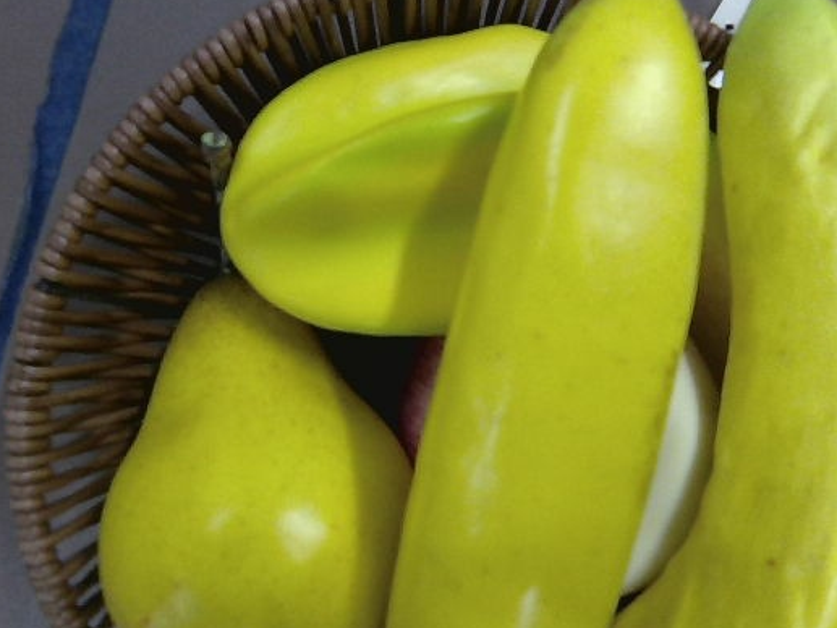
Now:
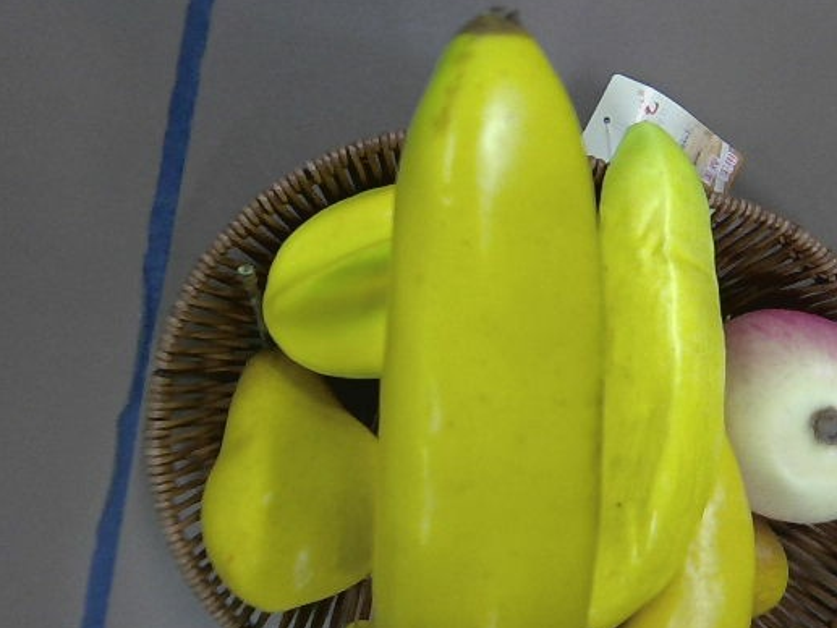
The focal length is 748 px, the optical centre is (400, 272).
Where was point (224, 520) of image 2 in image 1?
[140, 555]
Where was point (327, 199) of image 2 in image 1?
[349, 42]
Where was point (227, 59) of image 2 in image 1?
out of view
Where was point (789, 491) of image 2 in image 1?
out of view
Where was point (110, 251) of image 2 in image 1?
out of view
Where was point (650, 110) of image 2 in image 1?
hidden
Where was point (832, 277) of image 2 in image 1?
out of view
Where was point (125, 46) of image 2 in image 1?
out of view
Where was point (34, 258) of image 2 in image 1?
out of view
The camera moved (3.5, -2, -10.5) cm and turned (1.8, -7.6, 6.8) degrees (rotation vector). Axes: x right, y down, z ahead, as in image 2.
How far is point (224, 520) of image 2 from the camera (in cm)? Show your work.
Match in image 1: (140, 555)
Lens distortion: small
Without the rotation = (140, 555) rotated by (-1.8, 7.6, -6.8) degrees = (280, 595)
Parallax in y = 595 − 520 = 75 px
Pixels from centre = 595 − 272 = 323 px
Depth = (focal length × move down − pixels from centre × move ahead) / parallax = (748 × (-2) − 323 × (-10.5)) / 75 = (-1496 − (-3391.5)) / 75 = 1895.5 / 75 = 25.3 cm
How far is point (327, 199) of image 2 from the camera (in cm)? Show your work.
Match in image 1: (349, 42)
Lens distortion: small
Without the rotation = (349, 42) rotated by (-1.8, 7.6, -6.8) degrees = (423, 70)
Parallax in y = 70 − 199 = -129 px
Pixels from centre = 70 − 272 = -202 px
Depth = (focal length × move down − pixels from centre × move ahead) / parallax = (748 × (-2) − (-202) × (-10.5)) / (-129) = (-1496 − 2121) / (-129) = -3617 / (-129) = 28.0 cm
